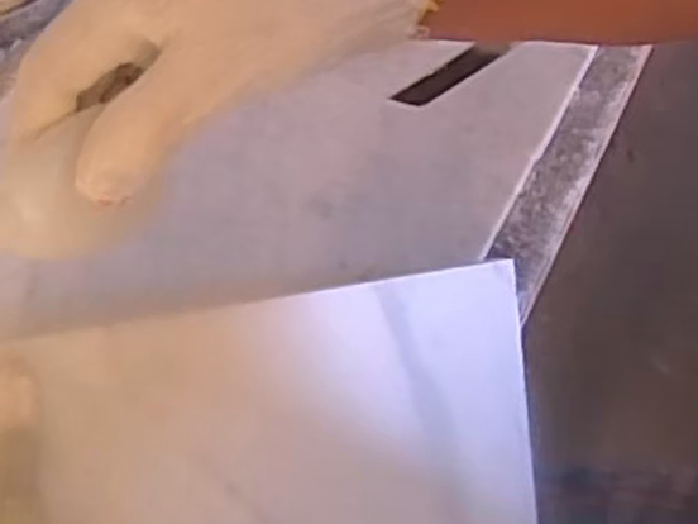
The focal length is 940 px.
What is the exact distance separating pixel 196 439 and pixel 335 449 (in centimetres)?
7.2

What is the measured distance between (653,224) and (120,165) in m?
1.276

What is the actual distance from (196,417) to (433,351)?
13.5 cm

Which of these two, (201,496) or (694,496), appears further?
(694,496)

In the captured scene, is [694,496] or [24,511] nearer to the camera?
[24,511]

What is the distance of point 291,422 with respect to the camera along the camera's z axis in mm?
390

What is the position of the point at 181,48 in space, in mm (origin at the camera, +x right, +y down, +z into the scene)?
(-52, -67, 286)

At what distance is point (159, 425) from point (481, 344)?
18.9 cm

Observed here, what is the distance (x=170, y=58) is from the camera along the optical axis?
285mm

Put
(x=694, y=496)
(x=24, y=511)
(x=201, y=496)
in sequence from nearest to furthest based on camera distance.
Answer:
(x=24, y=511) → (x=201, y=496) → (x=694, y=496)

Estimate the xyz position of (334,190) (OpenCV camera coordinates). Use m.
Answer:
(-0.009, -0.040, 0.535)

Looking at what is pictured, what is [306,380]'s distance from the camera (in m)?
0.397

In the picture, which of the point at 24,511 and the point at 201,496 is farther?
the point at 201,496

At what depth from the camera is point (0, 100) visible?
56.0 centimetres

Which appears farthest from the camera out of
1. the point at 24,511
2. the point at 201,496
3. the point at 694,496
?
the point at 694,496

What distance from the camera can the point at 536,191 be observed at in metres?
0.555

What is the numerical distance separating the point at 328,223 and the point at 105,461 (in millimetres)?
230

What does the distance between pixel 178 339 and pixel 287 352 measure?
0.054 meters

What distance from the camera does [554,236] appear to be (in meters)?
0.552

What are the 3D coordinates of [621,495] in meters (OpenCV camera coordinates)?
(0.139, 0.121, 0.543)

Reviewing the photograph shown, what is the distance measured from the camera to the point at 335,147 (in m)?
0.545

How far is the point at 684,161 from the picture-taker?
4.654 feet

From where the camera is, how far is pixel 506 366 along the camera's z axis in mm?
493
